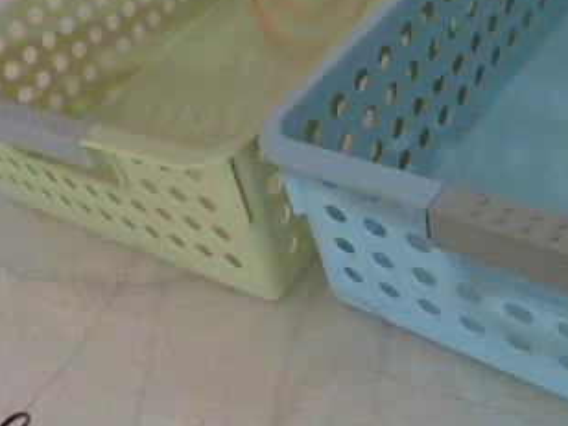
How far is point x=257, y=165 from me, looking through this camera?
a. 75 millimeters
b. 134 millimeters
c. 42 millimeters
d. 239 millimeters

d

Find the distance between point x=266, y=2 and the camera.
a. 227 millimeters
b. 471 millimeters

b

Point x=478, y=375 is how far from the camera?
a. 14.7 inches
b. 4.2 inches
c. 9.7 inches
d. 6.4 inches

c

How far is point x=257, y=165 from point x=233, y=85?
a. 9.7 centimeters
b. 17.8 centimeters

b

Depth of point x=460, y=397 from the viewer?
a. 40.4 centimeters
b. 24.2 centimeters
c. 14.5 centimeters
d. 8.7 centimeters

b

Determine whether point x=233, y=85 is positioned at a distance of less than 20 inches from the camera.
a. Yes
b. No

a

